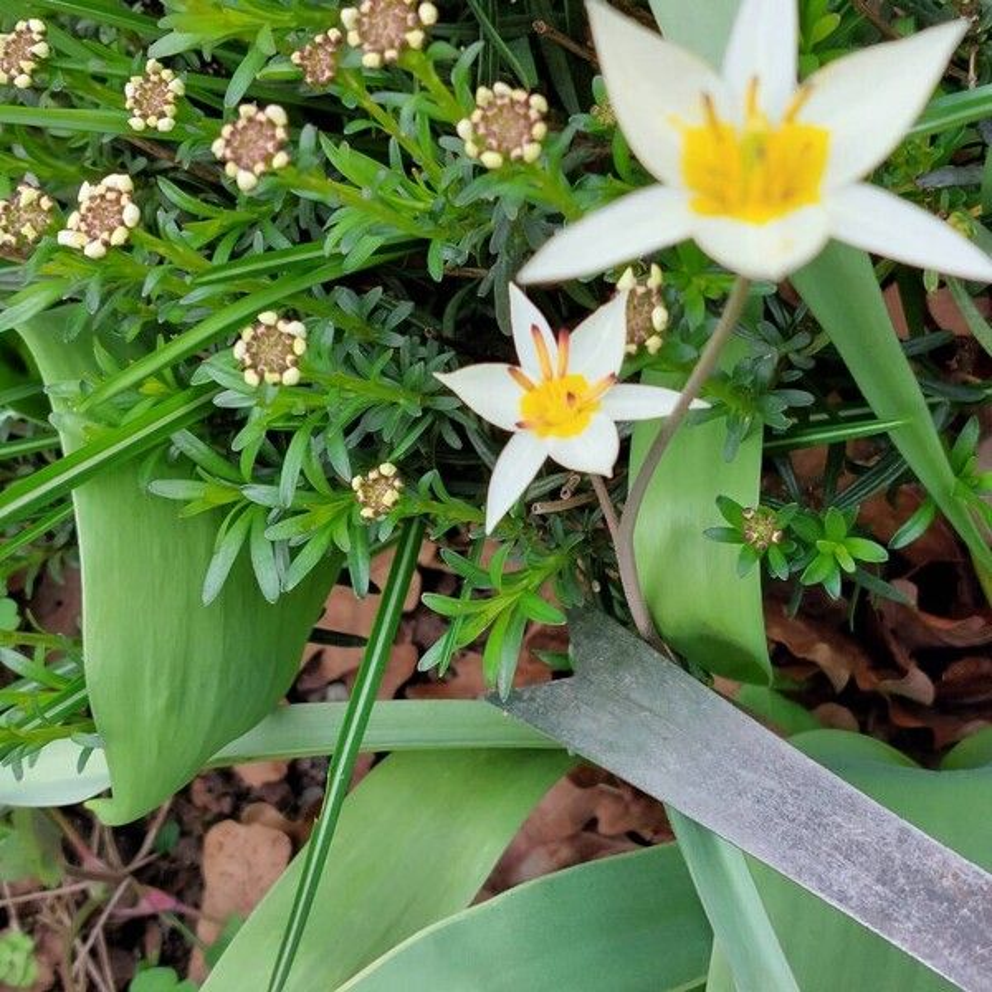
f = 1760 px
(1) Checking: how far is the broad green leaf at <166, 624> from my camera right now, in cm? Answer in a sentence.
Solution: The distance from the camera to the broad green leaf at <166, 624> comes out to 30.9 cm.
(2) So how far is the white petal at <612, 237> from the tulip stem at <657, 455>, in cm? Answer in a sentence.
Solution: The white petal at <612, 237> and the tulip stem at <657, 455> are 4.8 cm apart.
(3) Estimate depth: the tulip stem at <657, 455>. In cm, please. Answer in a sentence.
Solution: The z-distance from the camera to the tulip stem at <657, 455> is 24.4 cm.
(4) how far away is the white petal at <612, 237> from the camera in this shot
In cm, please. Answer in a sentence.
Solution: Measured from the camera, the white petal at <612, 237> is 20.4 cm away.
